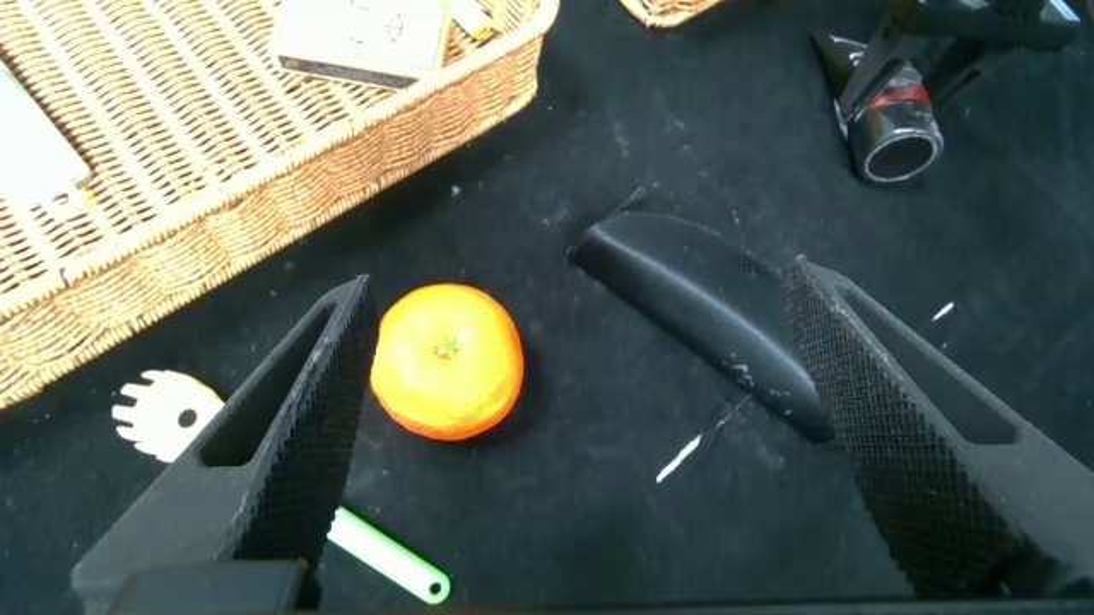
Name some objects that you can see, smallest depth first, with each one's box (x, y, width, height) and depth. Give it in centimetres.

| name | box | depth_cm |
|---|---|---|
| black plastic object | [72, 277, 304, 336] | 6.9 |
| black plastic object | [788, 258, 306, 340] | 7.2 |
| orange tangerine | [371, 284, 154, 157] | 24.5 |
| black plastic object | [571, 212, 261, 230] | 29.2 |
| wicker basket | [0, 0, 559, 407] | 30.5 |
| small cardboard box | [272, 0, 179, 89] | 32.5 |

